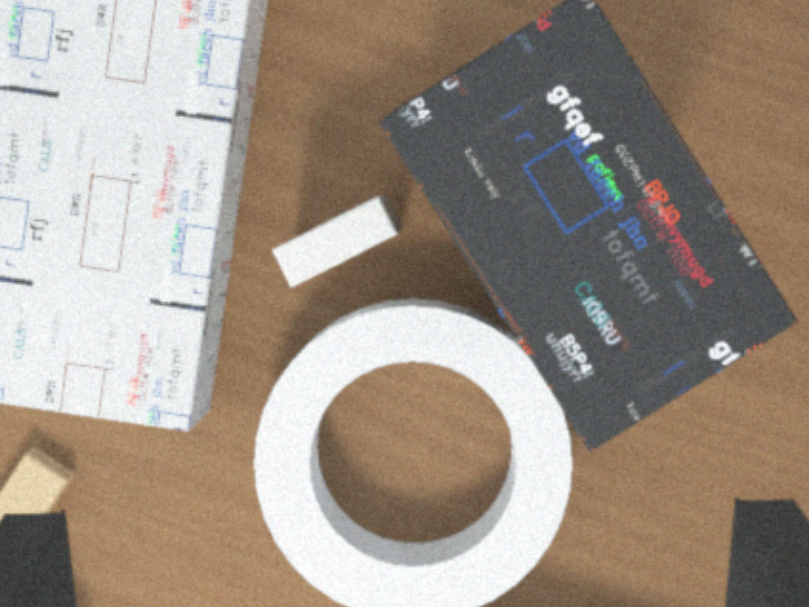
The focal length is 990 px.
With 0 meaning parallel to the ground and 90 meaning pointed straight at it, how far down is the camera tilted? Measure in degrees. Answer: 83°
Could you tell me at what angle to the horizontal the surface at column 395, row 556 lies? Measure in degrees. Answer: 89°
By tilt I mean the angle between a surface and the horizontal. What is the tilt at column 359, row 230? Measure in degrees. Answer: 0°
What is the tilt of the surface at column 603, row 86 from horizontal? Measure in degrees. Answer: 0°
